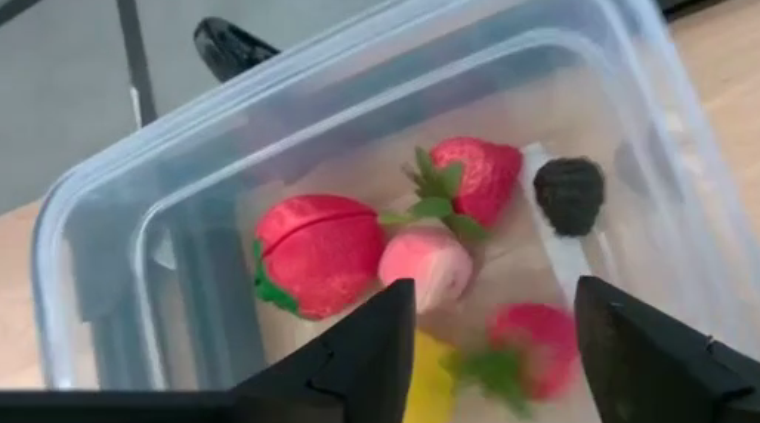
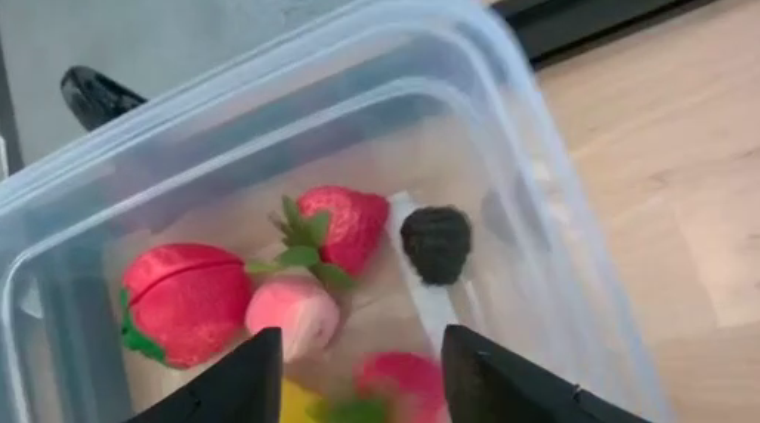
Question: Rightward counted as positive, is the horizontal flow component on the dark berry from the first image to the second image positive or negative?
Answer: negative

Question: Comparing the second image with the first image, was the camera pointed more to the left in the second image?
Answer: no

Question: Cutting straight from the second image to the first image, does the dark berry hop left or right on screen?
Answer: right

